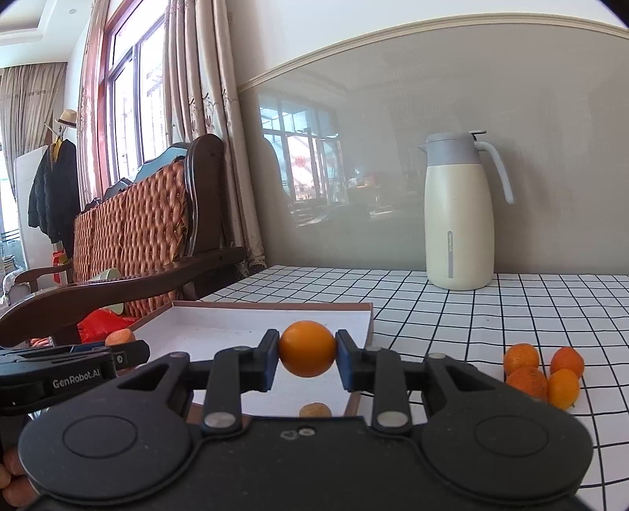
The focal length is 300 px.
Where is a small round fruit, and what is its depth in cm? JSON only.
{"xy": [306, 344], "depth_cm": 12.3}
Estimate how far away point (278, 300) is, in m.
0.548
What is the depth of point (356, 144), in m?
0.631
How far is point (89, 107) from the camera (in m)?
1.412
